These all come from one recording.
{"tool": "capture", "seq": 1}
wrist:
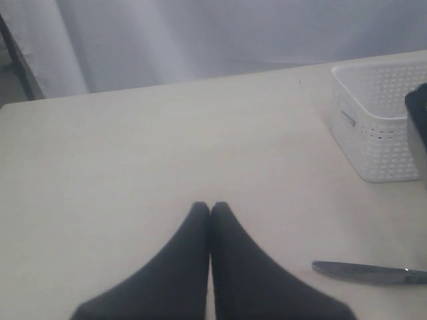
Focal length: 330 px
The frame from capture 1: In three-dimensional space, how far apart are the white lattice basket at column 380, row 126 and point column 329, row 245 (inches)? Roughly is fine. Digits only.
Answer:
5
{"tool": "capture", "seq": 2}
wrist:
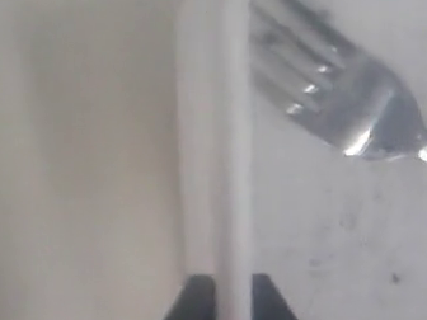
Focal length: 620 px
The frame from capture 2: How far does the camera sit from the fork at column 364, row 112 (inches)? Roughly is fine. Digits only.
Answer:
7
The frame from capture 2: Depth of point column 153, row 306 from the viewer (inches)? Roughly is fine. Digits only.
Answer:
8
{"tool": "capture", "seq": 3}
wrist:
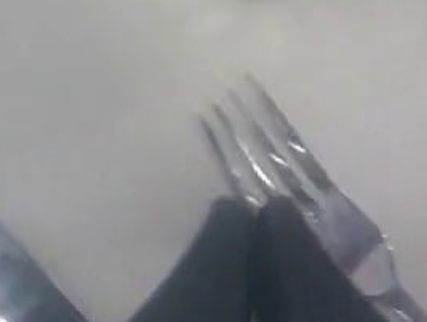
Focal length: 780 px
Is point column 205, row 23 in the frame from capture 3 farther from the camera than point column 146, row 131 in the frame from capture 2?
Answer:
yes
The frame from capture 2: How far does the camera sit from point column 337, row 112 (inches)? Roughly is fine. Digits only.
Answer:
7
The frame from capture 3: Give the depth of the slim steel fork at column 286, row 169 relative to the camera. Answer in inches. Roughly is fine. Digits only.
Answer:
8
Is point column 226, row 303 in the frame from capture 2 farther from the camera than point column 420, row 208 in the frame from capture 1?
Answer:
no
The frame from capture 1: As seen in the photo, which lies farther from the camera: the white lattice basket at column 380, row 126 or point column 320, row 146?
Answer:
point column 320, row 146
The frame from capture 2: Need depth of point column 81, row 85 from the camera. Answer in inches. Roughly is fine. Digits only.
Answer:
7
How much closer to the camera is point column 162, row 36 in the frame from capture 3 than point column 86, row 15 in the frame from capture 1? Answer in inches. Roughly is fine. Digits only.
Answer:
17
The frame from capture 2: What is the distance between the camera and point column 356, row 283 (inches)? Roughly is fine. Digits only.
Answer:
7
